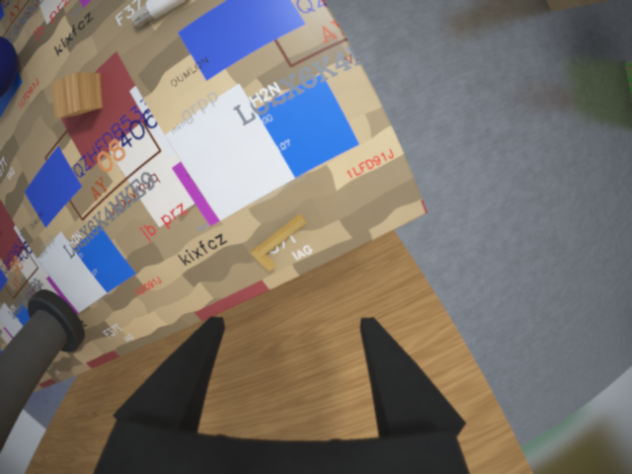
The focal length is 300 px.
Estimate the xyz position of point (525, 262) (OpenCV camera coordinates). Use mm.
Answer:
(1116, 134, 1334)

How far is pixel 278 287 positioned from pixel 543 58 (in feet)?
4.78

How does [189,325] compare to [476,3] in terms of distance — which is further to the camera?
[476,3]

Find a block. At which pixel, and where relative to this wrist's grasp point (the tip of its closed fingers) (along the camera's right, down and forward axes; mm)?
(76, 94), offset (-165, -151, 3)

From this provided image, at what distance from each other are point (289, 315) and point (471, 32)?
120.9cm

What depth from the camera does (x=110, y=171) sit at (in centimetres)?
21.2

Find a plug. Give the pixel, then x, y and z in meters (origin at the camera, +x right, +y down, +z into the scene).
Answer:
[153,10], at (-0.117, -0.163, 0.151)

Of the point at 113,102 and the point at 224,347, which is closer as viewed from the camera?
the point at 113,102

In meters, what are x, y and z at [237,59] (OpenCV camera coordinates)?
(-0.056, -0.127, 0.185)

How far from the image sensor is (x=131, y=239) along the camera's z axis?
0.787ft

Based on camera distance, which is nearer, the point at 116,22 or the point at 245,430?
the point at 116,22

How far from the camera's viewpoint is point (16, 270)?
0.817ft

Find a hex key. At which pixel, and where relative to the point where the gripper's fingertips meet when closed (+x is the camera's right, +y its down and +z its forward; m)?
(276, 241), offset (-0.019, -0.042, 0.084)

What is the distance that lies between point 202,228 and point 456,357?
39.0 centimetres

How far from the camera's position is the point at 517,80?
3.133 ft

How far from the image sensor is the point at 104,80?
0.590 ft

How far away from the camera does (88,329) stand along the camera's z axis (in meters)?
0.29

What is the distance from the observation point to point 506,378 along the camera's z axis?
1777 millimetres

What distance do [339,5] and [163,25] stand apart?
968 millimetres

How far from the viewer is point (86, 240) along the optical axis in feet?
0.78
